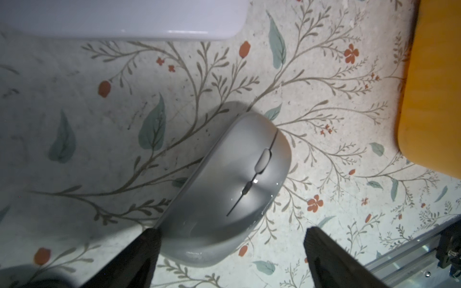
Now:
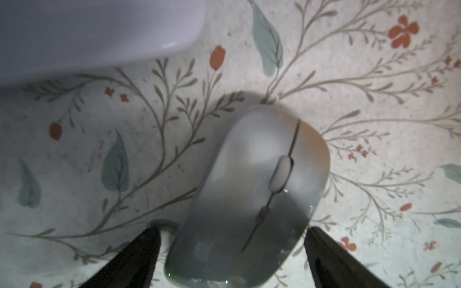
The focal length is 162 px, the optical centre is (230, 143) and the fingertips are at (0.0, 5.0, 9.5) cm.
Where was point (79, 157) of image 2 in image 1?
[122, 115]
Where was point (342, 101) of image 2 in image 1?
[318, 92]
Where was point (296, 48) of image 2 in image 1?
[294, 52]
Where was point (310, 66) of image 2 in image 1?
[301, 66]
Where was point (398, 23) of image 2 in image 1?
[349, 48]
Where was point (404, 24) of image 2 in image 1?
[351, 49]
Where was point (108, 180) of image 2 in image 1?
[145, 138]
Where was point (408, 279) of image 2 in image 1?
[352, 228]
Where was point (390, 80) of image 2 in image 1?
[344, 83]
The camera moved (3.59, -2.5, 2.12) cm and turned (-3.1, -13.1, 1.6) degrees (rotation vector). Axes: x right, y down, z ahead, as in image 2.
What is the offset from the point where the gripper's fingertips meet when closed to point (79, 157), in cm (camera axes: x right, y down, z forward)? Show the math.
Same point in image 1: (122, 115)
Lens distortion: small
Without the rotation = (122, 115) rotated by (3.1, 13.1, -1.6) degrees = (168, 112)
Disparity in x = 168 - 79 = 89 px
Pixels from centre = 168 - 230 = -62 px
Depth = (focal length * move right - pixels from centre * move ahead) / disparity = (162 * 3.59 - (-62) * 2.12) / 89 = (581.58 - (-131.44)) / 89 = 713.02 / 89 = 8.0 cm
Right of the camera = (x - centre x) * depth / focal length = (79 - 230) * 8.0 / 162 = -7.5 cm
Down from the camera = (y - centre y) * depth / focal length = (157 - 143) * 8.0 / 162 = 0.7 cm
Offset = (right, down, depth) - fingertips = (-7.5, 0.7, 8.0) - (0.0, 5.0, 9.5) = (-7.5, -4.3, -1.5) cm
Between the fingers? no
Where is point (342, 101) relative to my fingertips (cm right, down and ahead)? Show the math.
Same point in image 1: (318, 92)
Lens distortion: small
Without the rotation = (318, 92) rotated by (3.1, 13.1, -1.6) degrees = (375, 69)
Disparity in x = 375 - 342 = 33 px
Pixels from centre = 375 - 230 = 145 px
Depth = (focal length * move right - pixels from centre * move ahead) / disparity = (162 * 3.59 - 145 * 2.12) / 33 = (581.58 - 307.4) / 33 = 274.18 / 33 = 8.3 cm
Right of the camera ~ 5.8 cm
Down from the camera ~ -2.0 cm
Offset = (right, down, depth) - fingertips = (5.8, -2.0, 8.3) - (0.0, 5.0, 9.5) = (5.8, -7.0, -1.2) cm
Between the fingers? no
